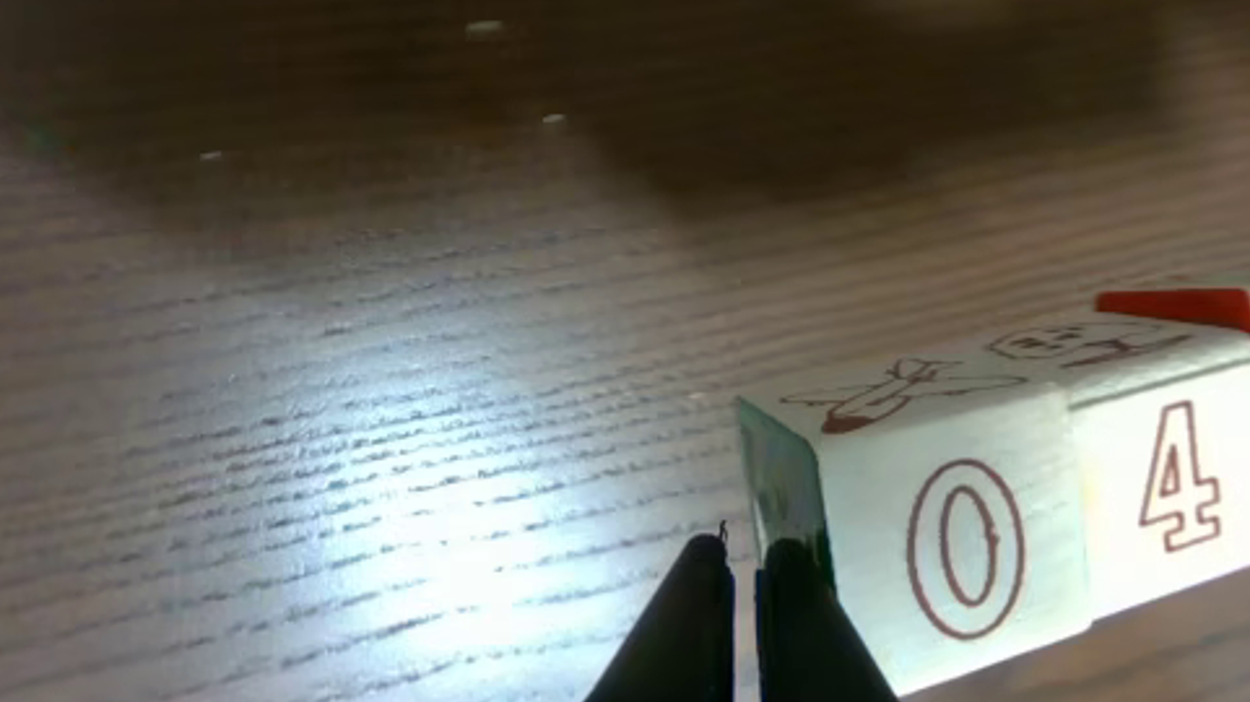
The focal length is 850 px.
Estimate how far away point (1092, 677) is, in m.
0.23
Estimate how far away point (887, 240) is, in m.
0.17
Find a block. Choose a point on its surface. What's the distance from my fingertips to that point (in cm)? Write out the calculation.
Where the fingertips would meet: pixel (737, 581), depth ≈ 9.5 cm
Block: pixel (1165, 380), depth ≈ 10.0 cm
Ahead = object depth - fingertip depth = 10.0 - 9.5 = 0.5 cm
Right of the fingertips ≈ 5.1 cm
Down from the fingertips ≈ -2.2 cm
Total distance = √(ahead² + right² + down²) = √(0.5² + 5.1² + (-2.2)²) = 5.6 cm
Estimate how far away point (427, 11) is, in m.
0.13
